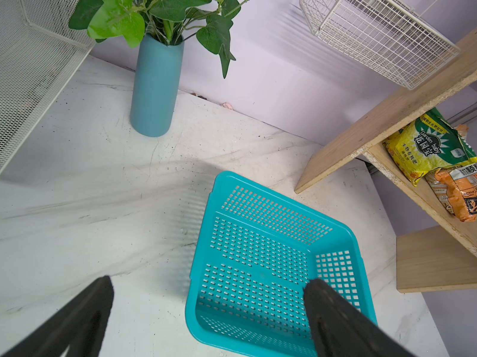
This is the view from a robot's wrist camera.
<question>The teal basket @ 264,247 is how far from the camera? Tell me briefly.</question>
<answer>Around 47.1 cm.</answer>
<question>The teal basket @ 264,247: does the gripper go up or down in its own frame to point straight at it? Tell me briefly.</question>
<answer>Go down.</answer>
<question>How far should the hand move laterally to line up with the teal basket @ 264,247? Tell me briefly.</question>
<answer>Approximately 12.1 cm to the right.</answer>
